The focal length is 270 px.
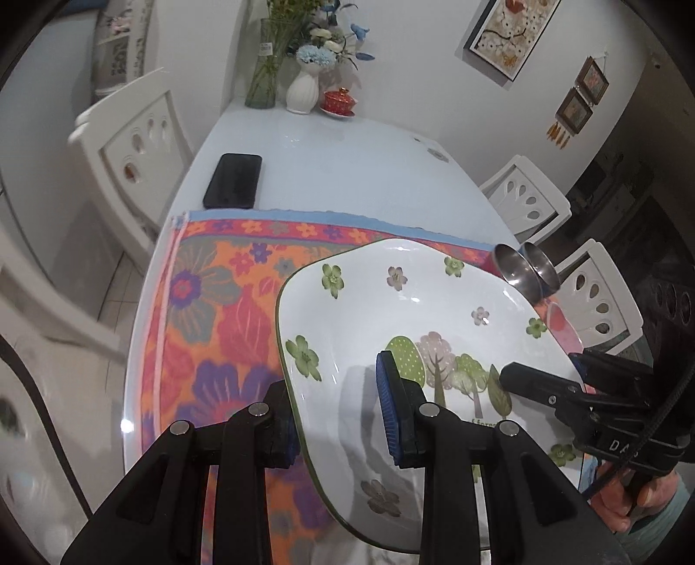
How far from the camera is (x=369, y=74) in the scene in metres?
0.67

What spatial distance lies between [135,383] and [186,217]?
0.22 m

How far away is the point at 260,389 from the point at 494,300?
208 mm

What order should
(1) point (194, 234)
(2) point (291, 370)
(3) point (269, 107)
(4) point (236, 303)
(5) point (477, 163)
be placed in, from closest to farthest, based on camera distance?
(2) point (291, 370), (4) point (236, 303), (1) point (194, 234), (3) point (269, 107), (5) point (477, 163)

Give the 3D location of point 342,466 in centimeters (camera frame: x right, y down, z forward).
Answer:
(-0.1, 6.3, 8.0)

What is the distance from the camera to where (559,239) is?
10.343 ft

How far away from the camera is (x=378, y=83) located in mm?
698

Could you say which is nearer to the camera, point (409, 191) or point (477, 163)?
point (409, 191)

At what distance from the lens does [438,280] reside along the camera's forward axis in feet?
0.60

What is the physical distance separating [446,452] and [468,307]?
143 mm

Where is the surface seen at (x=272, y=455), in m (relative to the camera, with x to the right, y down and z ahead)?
(-0.020, 0.047, 0.063)

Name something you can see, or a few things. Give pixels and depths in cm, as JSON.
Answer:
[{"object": "black phone", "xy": [232, 180], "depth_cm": 37.3}, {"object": "white table", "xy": [347, 173], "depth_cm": 50.2}, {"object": "flowered mat", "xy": [226, 304], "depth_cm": 25.4}, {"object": "red steel-lined bowl", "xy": [516, 270], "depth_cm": 40.3}, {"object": "red lidded cup", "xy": [339, 101], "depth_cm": 65.8}]

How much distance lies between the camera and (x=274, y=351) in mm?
243

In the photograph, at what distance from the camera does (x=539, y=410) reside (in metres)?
0.13

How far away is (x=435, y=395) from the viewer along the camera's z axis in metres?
0.14

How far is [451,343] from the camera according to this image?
162 millimetres

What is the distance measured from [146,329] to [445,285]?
27.4cm

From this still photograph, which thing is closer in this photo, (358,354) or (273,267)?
(358,354)
